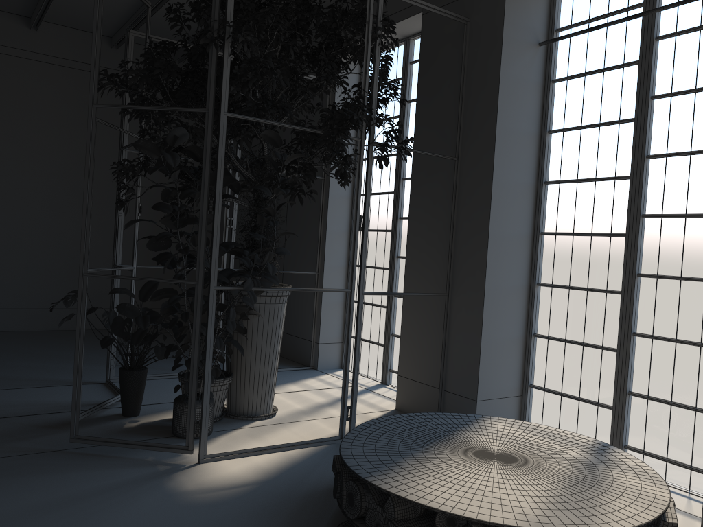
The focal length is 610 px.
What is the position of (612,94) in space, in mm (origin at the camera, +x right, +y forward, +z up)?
(1958, 4563, 1268)

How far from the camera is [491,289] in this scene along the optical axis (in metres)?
4.82

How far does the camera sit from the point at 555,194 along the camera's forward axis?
195 inches

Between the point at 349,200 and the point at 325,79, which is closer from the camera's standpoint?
the point at 325,79

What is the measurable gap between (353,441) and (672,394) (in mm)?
2266

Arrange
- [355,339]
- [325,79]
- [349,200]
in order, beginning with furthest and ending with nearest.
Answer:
1. [349,200]
2. [325,79]
3. [355,339]

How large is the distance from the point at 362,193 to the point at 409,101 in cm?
123

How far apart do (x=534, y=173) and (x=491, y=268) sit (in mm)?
911

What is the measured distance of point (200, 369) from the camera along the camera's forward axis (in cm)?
452

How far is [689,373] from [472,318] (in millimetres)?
1550

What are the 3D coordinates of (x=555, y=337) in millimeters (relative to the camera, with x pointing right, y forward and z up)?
(1635, 4875, -596)

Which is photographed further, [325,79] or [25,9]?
[25,9]

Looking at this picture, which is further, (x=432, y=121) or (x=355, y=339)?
(x=432, y=121)

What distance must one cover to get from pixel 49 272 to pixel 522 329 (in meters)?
6.78

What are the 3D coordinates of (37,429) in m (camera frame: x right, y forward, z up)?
(-2.26, 4.38, -1.19)

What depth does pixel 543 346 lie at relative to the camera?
4985 mm

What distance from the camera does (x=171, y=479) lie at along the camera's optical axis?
3.63m

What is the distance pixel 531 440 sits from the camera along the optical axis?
3636mm

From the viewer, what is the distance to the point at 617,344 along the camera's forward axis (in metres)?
4.41

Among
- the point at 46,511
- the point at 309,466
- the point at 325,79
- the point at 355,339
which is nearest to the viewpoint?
the point at 46,511

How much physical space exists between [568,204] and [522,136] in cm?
66

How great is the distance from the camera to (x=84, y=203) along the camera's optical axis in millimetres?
3937

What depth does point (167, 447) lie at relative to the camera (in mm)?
3923
